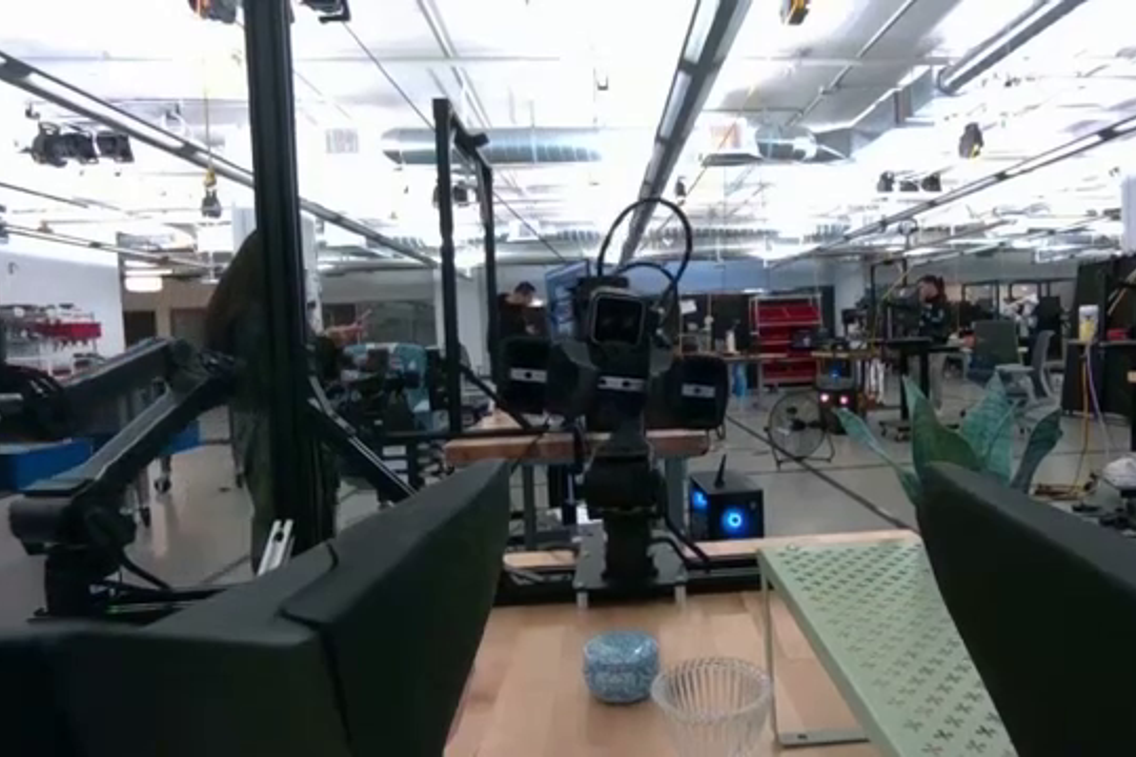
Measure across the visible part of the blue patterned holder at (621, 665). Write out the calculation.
True size ≈ 5.4 cm
Edge pixels: (620, 631), (620, 703)
Size in pixels = 703 - 631 = 72 px
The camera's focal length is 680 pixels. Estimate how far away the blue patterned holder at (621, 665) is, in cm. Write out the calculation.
Depth = focal length × true size / size in pixels = 680 × 5.4 / 72 = 51.0 cm
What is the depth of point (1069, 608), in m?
0.07
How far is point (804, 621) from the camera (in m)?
0.37
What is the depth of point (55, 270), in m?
4.43
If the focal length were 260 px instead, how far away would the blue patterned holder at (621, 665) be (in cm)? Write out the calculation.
Depth = focal length × true size / size in pixels = 260 × 5.4 / 72 = 19.5 cm
